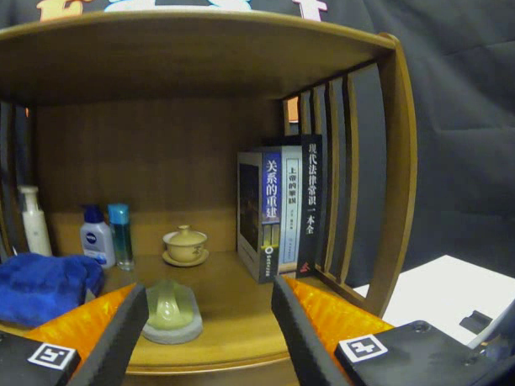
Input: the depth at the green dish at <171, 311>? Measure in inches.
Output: 11.2 in
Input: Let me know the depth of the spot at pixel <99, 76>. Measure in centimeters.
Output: 31.5 cm
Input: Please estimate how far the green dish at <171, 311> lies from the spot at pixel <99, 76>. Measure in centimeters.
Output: 37.7 cm
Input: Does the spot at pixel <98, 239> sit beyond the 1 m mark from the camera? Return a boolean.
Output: False
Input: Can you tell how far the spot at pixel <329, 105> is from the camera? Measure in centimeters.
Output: 39.3 cm
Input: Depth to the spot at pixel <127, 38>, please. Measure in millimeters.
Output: 215 mm
